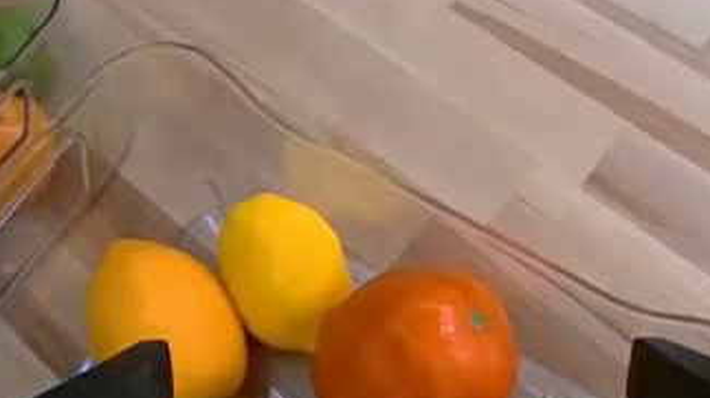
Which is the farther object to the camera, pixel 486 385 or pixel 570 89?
pixel 570 89

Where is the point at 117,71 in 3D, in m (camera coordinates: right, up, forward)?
(-0.127, 0.068, 0.384)

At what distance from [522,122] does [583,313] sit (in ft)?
0.325

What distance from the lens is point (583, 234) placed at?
0.328 meters

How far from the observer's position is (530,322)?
31.2 cm

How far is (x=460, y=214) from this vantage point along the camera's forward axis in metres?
0.336

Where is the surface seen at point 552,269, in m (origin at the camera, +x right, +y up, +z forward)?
(0.089, -0.032, 0.322)

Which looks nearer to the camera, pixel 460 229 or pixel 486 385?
pixel 486 385

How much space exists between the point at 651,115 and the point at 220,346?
0.232m

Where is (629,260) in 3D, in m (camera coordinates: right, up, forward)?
(0.124, -0.028, 0.321)

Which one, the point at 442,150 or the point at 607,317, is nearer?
the point at 607,317

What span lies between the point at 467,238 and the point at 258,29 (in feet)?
0.528

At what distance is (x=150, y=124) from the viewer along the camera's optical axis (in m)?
0.369

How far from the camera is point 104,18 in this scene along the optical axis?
1.311ft

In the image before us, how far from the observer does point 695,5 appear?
1.230 feet

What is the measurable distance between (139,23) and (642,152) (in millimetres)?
271

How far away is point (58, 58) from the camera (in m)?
0.390

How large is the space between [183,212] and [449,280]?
0.494 feet

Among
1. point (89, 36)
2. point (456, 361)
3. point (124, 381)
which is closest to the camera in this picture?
point (124, 381)

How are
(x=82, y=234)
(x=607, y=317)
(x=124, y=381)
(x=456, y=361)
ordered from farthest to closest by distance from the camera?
(x=82, y=234), (x=607, y=317), (x=456, y=361), (x=124, y=381)

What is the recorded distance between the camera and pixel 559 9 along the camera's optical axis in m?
0.380

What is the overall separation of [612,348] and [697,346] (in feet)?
0.119

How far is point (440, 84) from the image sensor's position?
367 millimetres
